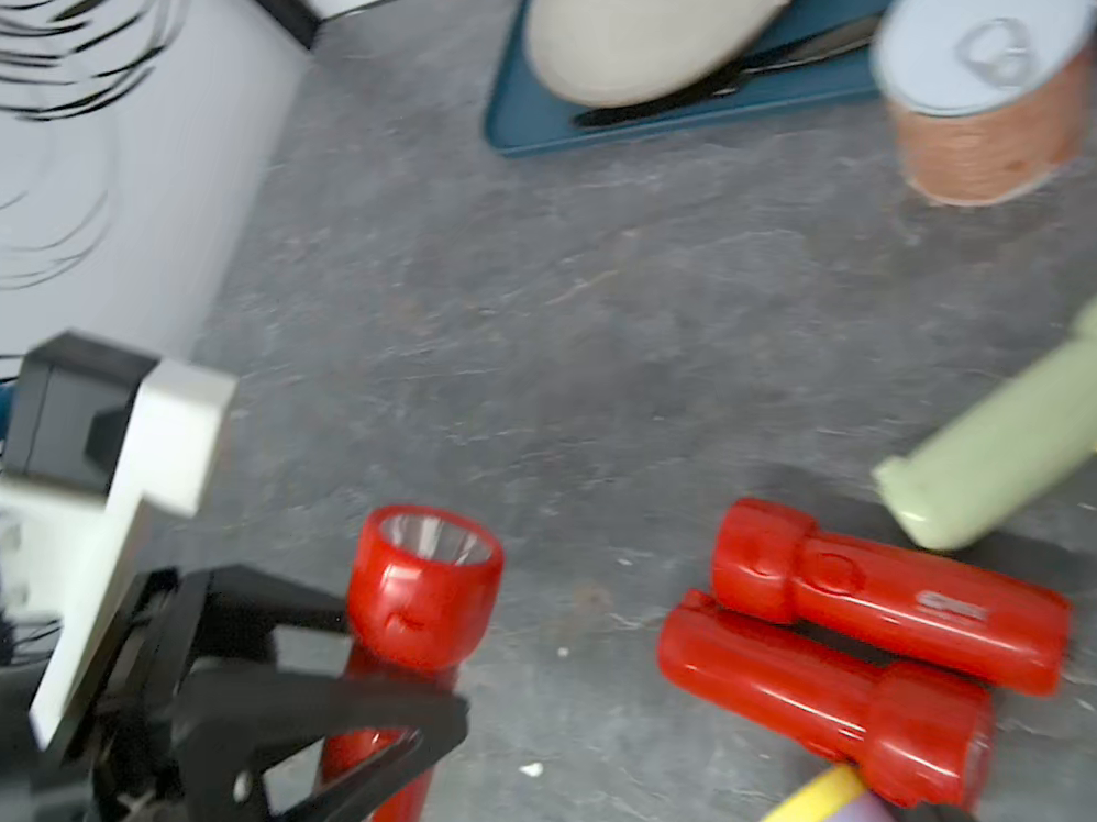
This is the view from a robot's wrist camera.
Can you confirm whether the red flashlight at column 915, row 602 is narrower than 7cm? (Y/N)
Y.
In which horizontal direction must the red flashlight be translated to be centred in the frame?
Left.
